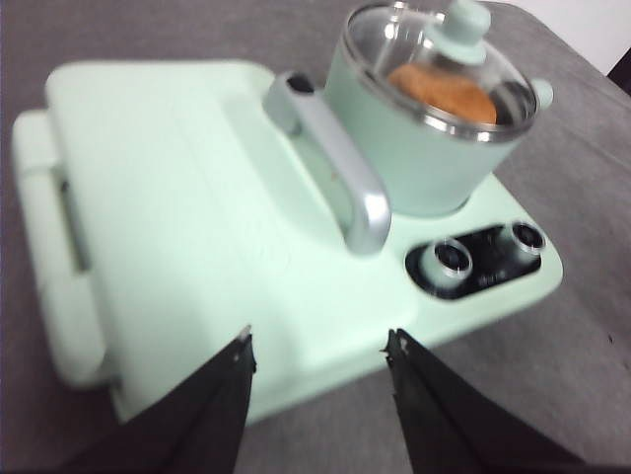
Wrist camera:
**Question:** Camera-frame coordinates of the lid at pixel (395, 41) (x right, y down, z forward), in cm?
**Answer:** (6.1, -16.4, 37.8)

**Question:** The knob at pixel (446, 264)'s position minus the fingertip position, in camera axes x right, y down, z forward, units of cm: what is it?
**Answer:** (8.3, -1.1, 18.3)

